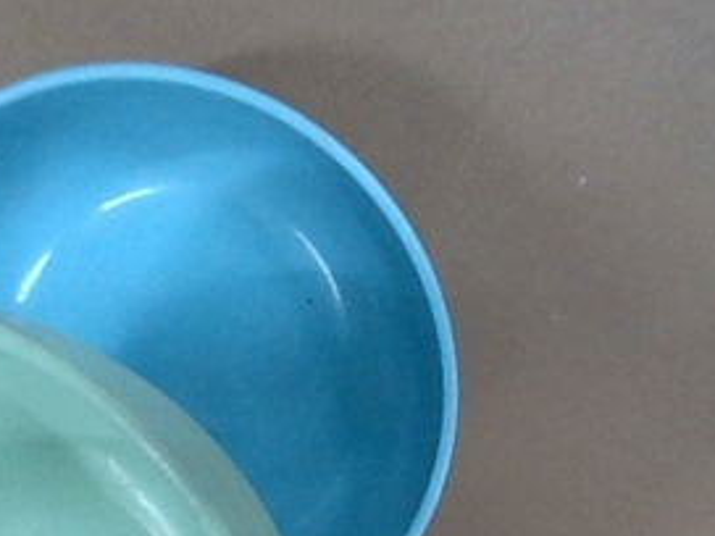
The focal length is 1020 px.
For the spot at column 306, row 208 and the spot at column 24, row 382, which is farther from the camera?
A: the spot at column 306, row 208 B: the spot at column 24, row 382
A: the spot at column 306, row 208

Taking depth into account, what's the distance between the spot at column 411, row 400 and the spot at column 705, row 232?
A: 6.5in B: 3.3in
B: 3.3in

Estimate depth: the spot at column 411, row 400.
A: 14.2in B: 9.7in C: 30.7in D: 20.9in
B: 9.7in

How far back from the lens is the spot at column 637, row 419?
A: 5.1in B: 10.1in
B: 10.1in

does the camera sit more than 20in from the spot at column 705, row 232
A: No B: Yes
A: No

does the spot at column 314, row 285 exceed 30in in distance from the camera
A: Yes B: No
B: No

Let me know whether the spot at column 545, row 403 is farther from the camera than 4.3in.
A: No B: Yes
B: Yes

